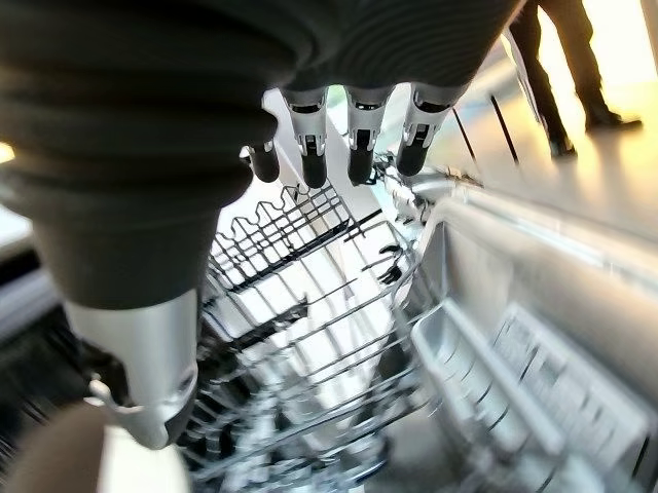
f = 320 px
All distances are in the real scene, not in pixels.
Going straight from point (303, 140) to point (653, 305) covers 0.192 meters.
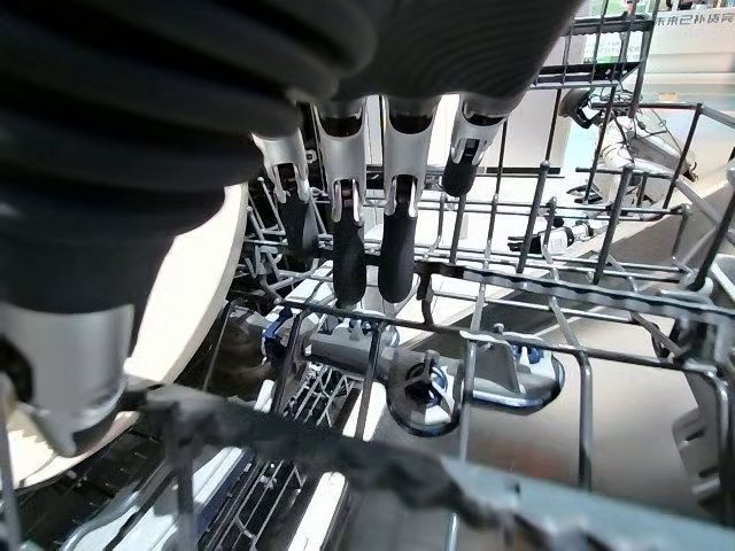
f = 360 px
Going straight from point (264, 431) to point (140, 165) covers 0.070 meters.
